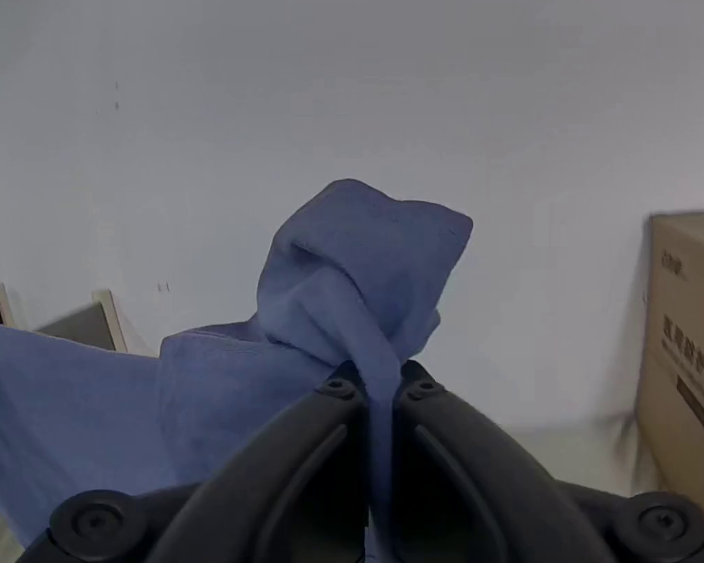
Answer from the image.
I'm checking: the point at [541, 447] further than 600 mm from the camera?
yes
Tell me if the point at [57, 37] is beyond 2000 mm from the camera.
no
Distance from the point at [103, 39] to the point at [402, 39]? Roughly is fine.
The point at [402, 39] and the point at [103, 39] are 948 mm apart.
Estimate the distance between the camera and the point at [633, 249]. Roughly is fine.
Looking through the camera, the point at [633, 249] is about 704 mm away.
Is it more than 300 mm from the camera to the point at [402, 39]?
yes
